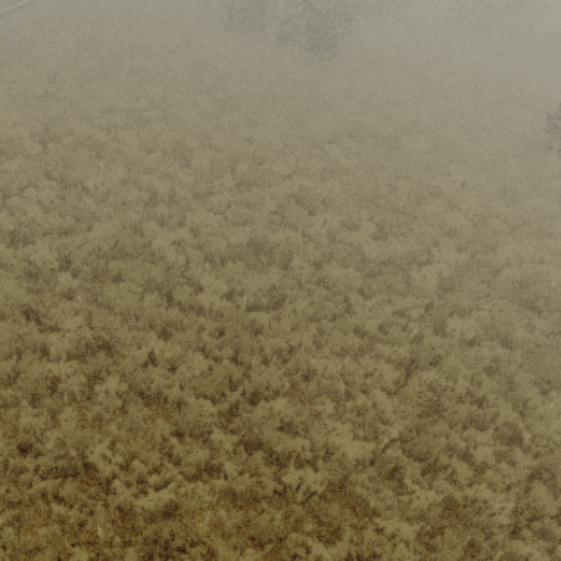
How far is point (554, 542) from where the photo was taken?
331 inches

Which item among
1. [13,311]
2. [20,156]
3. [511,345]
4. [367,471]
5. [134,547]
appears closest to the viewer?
[134,547]

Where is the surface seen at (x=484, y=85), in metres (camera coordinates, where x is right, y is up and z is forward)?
(8.64, 8.14, 29.74)

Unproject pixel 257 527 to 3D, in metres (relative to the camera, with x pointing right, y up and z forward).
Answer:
(-0.29, -3.20, 7.08)

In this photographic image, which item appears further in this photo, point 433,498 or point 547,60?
point 547,60

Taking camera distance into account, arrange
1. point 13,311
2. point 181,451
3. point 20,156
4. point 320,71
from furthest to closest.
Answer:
point 320,71 → point 20,156 → point 13,311 → point 181,451

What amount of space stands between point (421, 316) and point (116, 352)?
666cm

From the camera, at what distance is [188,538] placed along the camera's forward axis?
6.69 m

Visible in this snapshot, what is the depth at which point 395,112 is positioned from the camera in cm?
2393

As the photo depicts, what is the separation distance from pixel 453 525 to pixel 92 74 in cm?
2013

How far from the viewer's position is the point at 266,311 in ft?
38.7

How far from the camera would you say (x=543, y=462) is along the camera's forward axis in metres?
9.44

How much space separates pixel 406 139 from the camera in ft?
69.4

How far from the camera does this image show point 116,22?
29.3 metres

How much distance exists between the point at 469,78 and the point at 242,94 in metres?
13.2

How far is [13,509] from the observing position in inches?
266

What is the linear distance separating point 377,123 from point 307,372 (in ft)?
46.5

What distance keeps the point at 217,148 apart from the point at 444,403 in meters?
11.4

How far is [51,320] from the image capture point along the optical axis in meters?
10.0

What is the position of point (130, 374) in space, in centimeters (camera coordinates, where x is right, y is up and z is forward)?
(-236, -148, 877)

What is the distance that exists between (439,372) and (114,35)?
22.1 m

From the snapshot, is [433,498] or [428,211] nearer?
[433,498]

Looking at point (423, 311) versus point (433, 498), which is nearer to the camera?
point (433, 498)
